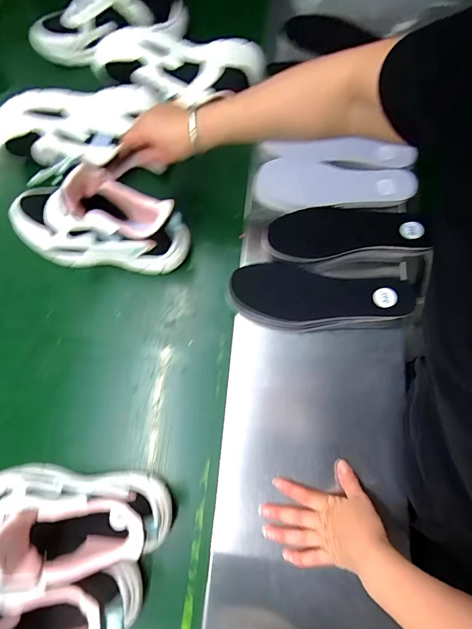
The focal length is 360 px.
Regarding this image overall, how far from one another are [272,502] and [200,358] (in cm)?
21.1

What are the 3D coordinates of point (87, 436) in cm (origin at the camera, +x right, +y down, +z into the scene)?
(-20.7, 17.0, 49.0)

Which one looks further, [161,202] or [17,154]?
[17,154]

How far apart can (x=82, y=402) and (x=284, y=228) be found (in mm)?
381

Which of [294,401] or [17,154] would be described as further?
[17,154]

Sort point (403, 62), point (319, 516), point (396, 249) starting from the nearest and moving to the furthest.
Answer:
point (403, 62) < point (319, 516) < point (396, 249)

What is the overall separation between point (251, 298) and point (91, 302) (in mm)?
251

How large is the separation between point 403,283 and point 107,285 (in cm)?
43.2

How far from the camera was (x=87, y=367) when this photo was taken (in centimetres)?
51.8

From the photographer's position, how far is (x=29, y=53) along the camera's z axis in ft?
2.114

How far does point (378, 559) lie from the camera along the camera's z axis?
0.347m

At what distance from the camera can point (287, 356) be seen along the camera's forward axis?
50.5 centimetres

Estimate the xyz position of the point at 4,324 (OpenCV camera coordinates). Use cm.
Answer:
(-35.3, 1.5, 53.5)

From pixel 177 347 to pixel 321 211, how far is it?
29.1 cm

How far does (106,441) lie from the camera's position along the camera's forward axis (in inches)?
19.22

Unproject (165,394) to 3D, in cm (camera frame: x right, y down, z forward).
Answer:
(-10.1, 11.3, 50.7)

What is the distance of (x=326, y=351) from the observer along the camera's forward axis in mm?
500

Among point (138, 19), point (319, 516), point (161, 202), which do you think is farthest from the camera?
point (138, 19)

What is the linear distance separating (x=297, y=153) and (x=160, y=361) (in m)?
0.373

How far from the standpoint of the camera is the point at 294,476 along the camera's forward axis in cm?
47.3

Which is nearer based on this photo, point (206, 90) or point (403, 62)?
point (403, 62)

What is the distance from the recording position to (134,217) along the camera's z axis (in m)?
0.545

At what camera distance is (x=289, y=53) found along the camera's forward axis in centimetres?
60.1
